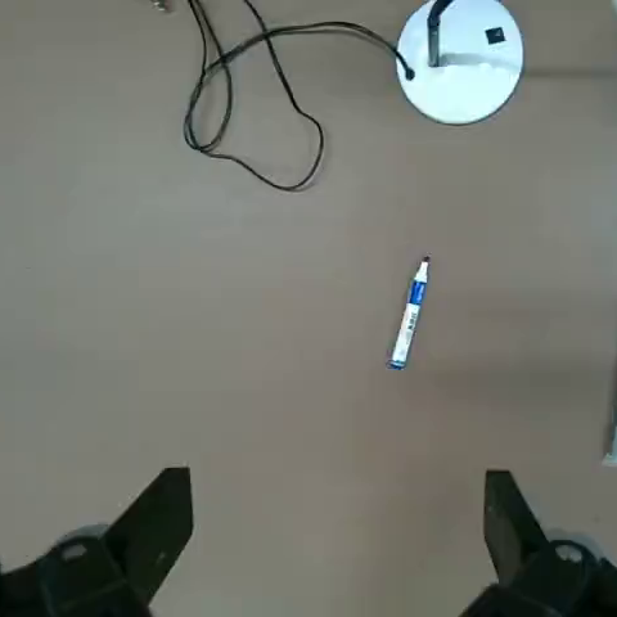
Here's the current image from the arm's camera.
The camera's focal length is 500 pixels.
How far away along the pointing direction is the marker seen at 410,318 from the gripper fingertips? Give it in m. Return JSON.
=> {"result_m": 0.434}
Is the gripper pointing at the marker seen at 410,318 tightly enough, meaning within 0.04 m? Return JSON.
=> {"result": false}
